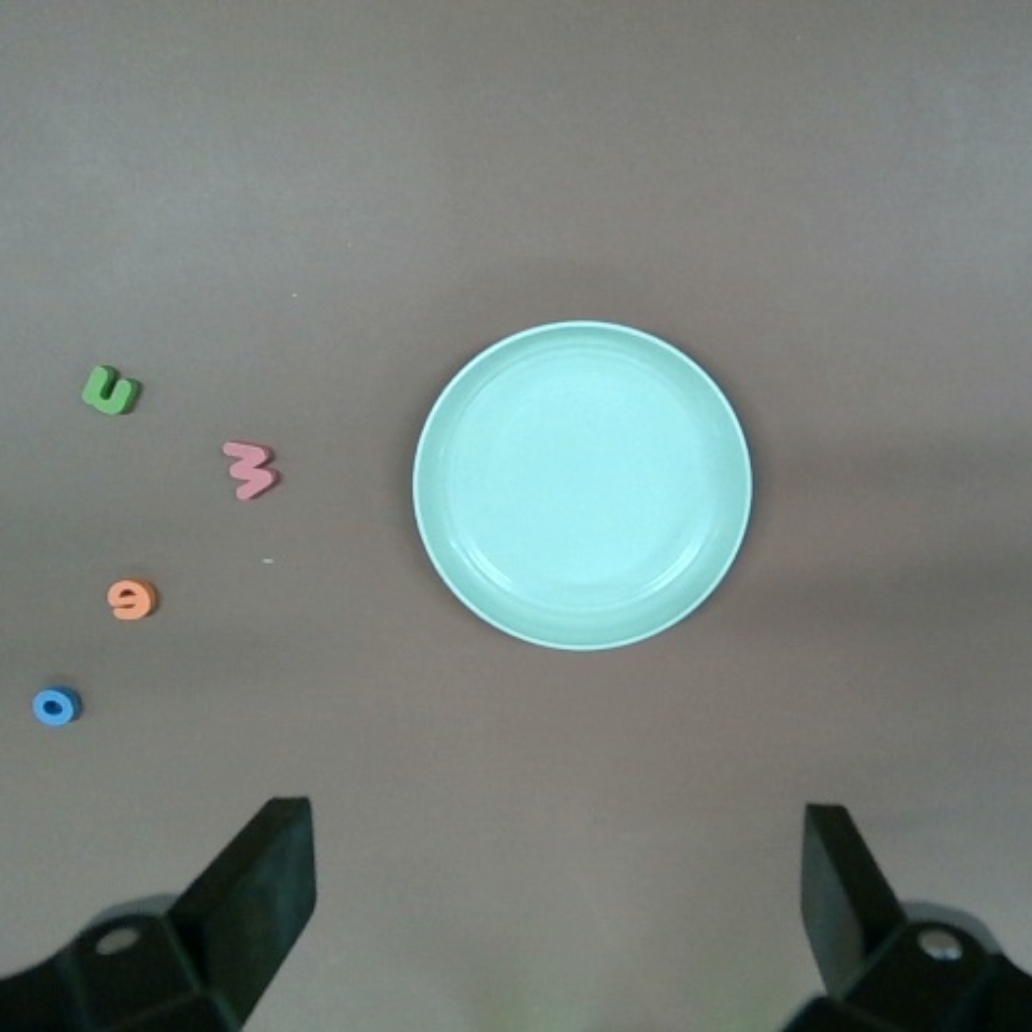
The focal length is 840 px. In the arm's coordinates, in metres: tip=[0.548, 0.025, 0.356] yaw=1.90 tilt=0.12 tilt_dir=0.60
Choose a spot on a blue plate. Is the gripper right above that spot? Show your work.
Blue plate: at (583, 482)
Going straight down, the gripper lands at: (577, 482)
Error right in the image: about 0.004 m
Error up in the image: about 0.000 m
Image right, in the arm's axes = (cos(yaw), sin(yaw)) = (cos(1.90), sin(1.90)) = (-0.323, 0.946)
Image up, in the arm's axes = (-sin(yaw), cos(yaw)) = (-0.946, -0.323)
Move = error right * image right + error up * image up = 0.004 * (-0.323, 0.946) + 0.000 * (-0.946, -0.323) = (-0.001, 0.004) m
Target = tip + move = (0.548, 0.025) + (-0.001, 0.004) = (0.547, 0.029) m
Distance to move = sqrt((-0.001)^2 + 0.004^2) = 0.004 m
Lined up (within 0.02 m)? 0.004 < 0.02, so yes
